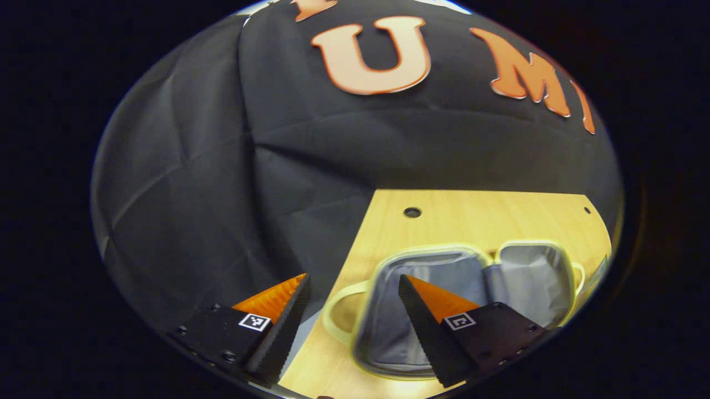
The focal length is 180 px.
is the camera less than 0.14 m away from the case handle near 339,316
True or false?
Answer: false
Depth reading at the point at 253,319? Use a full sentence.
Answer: From the lens, the point at 253,319 is about 0.062 m away.
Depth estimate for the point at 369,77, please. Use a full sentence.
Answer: The distance between the lens and the point at 369,77 is 0.355 m.
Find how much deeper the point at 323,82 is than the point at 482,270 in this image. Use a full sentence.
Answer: The range offset of the point at 323,82 beyond the point at 482,270 is 0.145 m.
